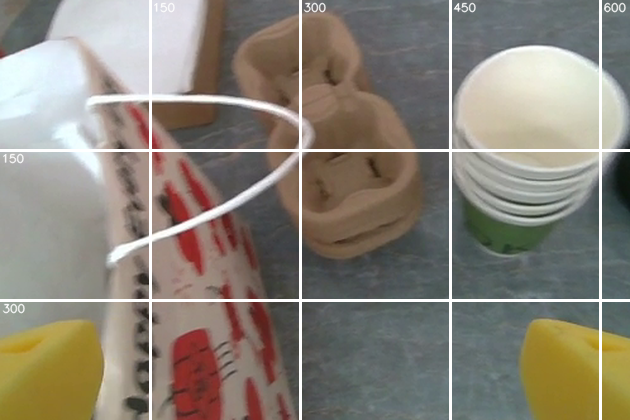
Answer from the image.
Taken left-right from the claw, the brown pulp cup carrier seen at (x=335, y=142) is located 2.2 centimeters to the right.
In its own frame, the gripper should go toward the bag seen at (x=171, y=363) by 5.7 centimeters to the left and 9.2 centimeters down.
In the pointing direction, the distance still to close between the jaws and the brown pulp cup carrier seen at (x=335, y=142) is 30.6 centimeters.
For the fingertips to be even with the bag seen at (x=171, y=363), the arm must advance 7.6 centimeters.
